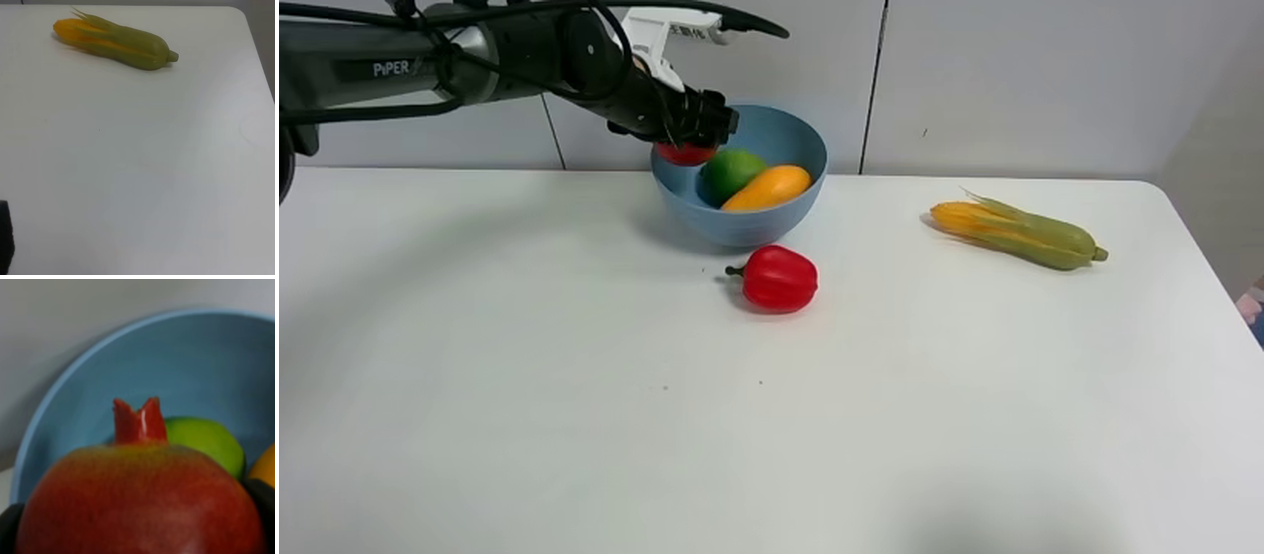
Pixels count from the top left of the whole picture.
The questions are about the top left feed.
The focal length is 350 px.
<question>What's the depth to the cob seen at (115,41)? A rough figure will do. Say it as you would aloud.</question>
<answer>Fifty-two centimetres.</answer>
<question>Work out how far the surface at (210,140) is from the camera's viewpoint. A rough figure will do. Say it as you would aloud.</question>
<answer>Forty-four centimetres.</answer>
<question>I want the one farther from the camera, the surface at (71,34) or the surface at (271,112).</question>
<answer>The surface at (71,34).</answer>
